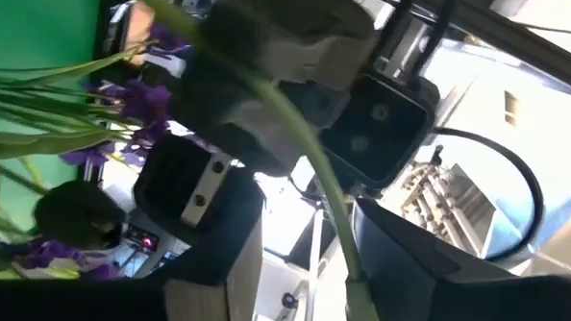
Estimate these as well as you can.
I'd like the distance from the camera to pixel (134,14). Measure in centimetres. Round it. ~64 centimetres
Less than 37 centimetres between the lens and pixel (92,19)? No
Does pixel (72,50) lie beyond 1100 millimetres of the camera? No
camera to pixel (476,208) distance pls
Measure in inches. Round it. ~101 inches
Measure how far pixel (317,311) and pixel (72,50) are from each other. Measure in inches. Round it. ~148 inches
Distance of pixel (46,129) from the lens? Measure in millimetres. ~222 millimetres
